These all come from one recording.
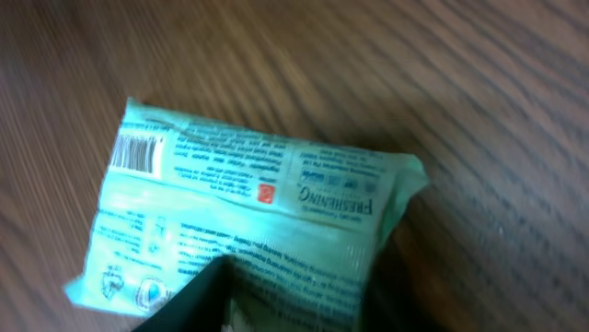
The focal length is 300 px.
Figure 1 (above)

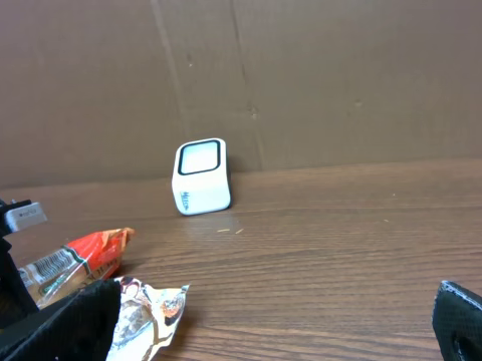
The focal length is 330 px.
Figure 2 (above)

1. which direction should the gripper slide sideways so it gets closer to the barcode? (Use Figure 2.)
Left.
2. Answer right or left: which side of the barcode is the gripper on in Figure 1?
Right.
